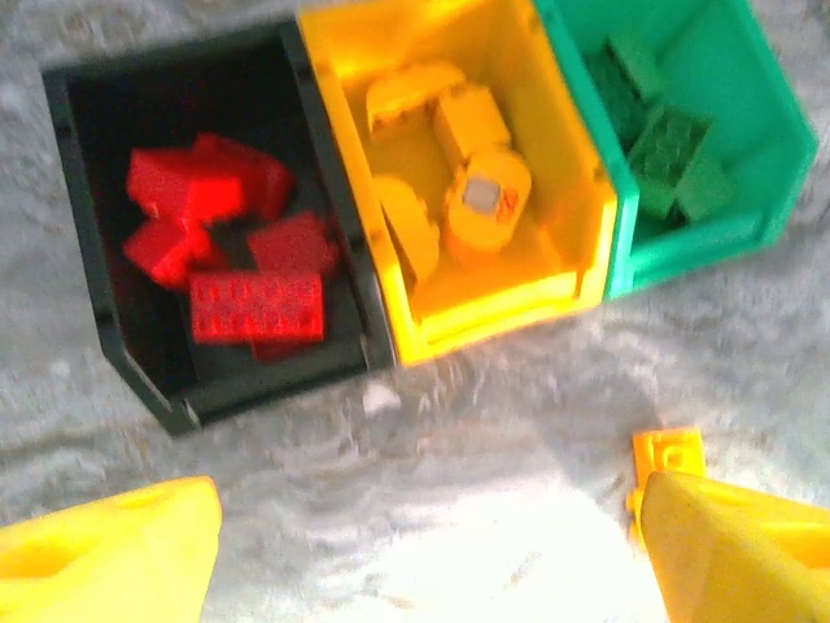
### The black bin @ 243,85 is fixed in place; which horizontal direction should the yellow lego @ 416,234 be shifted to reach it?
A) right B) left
B

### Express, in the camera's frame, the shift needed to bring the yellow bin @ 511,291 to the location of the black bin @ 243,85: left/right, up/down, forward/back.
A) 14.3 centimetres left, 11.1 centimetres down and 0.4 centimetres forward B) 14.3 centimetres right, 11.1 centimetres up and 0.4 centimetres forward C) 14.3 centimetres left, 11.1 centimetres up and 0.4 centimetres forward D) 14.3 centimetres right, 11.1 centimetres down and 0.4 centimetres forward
C

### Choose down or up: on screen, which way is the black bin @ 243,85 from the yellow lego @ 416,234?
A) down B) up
B

